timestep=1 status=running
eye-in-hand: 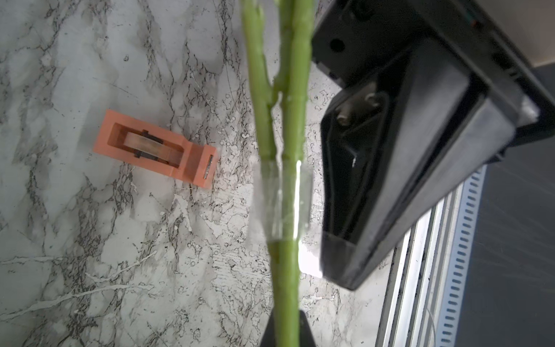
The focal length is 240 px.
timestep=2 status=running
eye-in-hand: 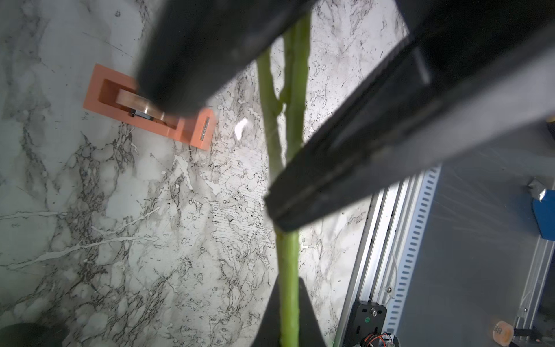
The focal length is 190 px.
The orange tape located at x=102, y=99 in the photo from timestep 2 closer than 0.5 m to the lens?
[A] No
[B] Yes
[B] Yes
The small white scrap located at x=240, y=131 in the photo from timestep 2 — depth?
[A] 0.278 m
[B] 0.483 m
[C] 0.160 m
[A] 0.278 m
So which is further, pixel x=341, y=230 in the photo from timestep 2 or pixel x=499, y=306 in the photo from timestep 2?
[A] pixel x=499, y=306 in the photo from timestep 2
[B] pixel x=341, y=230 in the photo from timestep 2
[A] pixel x=499, y=306 in the photo from timestep 2
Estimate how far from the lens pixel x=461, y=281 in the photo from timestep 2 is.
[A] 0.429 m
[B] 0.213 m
[A] 0.429 m
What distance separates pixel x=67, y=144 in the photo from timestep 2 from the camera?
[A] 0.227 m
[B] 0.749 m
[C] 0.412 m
[A] 0.227 m
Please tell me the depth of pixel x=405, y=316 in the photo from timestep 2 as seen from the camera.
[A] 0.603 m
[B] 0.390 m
[B] 0.390 m
